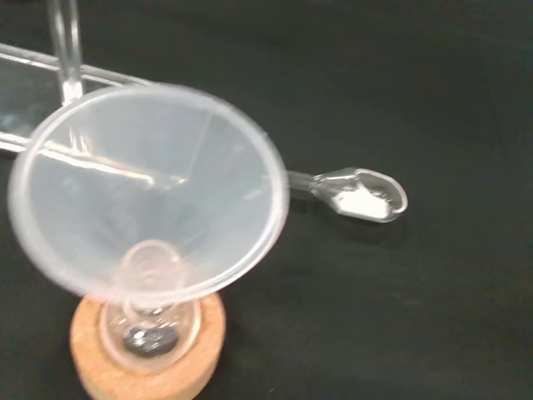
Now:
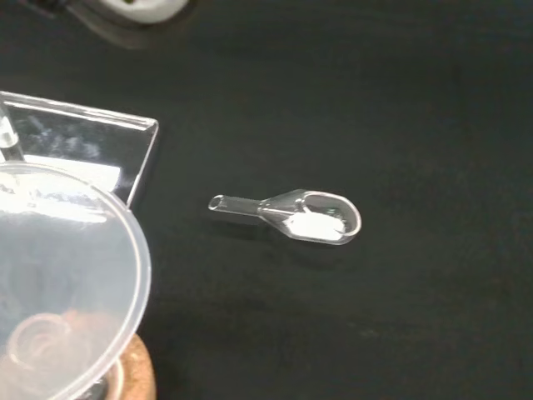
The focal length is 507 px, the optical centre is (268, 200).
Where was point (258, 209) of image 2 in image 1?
[312, 184]
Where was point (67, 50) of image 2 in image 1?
[124, 29]
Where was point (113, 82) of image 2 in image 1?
[169, 61]
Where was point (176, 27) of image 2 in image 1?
[225, 17]
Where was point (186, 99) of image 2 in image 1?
[237, 83]
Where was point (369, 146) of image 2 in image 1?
[407, 137]
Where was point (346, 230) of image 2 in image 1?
[392, 209]
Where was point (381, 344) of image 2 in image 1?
[426, 314]
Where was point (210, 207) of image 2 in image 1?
hidden
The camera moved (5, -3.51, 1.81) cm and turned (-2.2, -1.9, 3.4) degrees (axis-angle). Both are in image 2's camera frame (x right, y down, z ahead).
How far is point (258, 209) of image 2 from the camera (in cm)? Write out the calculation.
Match in image 1: (312, 184)
Lens distortion: small
Without the rotation = (312, 184) rotated by (2.2, 1.9, -3.4) degrees = (327, 161)
Shift in x = 327 - 258 = 69 px
Pixels from centre = 327 - 268 = 59 px
Depth = (focal length · move right - pixels from centre · move ahead) / shift = (507 · 5 - 59 · 1.81) / 69 = (2535 - 106.79) / 69 = 2428.21 / 69 = 35.2 cm
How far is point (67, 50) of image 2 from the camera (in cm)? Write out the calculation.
Match in image 1: (124, 29)
Lens distortion: small
Without the rotation = (124, 29) rotated by (2.2, 1.9, -3.4) degrees = (130, 17)
Shift in x = 130 - 67 = 63 px
Pixels from centre = 130 - 268 = -138 px
Depth = (focal length · move right - pixels from centre · move ahead) / shift = (507 · 5 - (-138) · 1.81) / 63 = (2535 - (-249.78)) / 63 = 2784.78 / 63 = 44.2 cm
